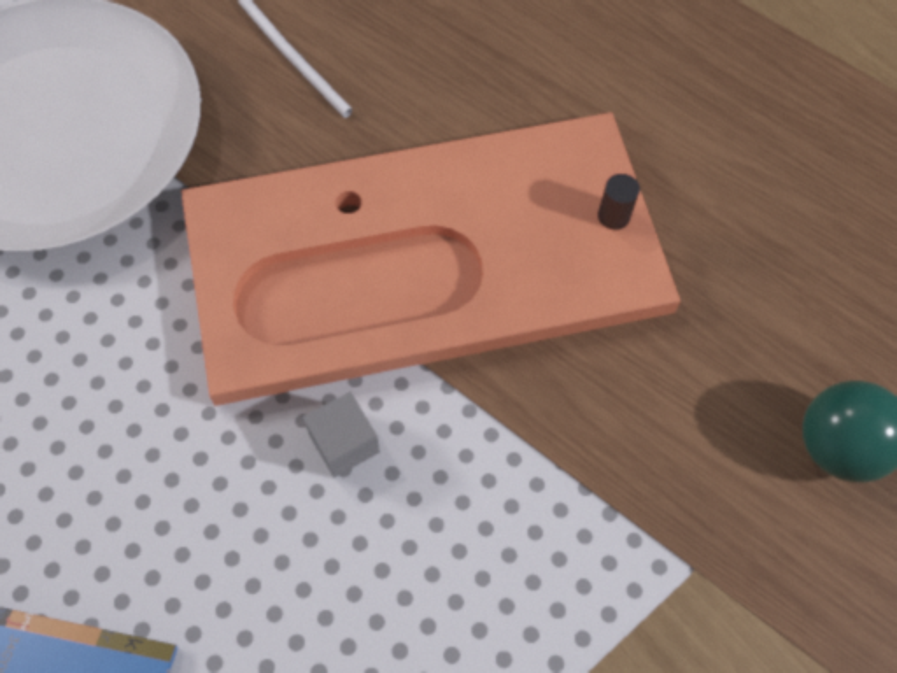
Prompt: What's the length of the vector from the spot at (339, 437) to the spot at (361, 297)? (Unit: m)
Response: About 0.071 m

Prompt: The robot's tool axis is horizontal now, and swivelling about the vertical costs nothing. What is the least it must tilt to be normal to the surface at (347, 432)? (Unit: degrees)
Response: About 90°

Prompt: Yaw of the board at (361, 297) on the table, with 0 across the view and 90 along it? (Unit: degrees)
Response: About 13°

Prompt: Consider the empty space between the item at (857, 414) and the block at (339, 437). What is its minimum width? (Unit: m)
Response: About 0.166 m

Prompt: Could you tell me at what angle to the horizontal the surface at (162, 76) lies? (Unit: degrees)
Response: About 27°

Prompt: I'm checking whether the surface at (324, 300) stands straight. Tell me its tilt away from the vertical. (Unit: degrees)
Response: About 90°

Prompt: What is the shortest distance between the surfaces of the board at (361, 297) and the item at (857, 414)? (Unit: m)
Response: About 0.066 m

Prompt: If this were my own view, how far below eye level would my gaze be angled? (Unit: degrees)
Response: About 65°

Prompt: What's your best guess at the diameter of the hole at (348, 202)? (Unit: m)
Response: About 0.012 m

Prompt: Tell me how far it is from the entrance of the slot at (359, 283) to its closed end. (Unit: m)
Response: About 0.008 m

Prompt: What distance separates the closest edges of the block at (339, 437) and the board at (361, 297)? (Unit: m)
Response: About 0.013 m

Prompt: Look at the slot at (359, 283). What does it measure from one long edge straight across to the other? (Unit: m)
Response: About 0.044 m

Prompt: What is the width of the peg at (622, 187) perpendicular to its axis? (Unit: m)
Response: About 0.015 m

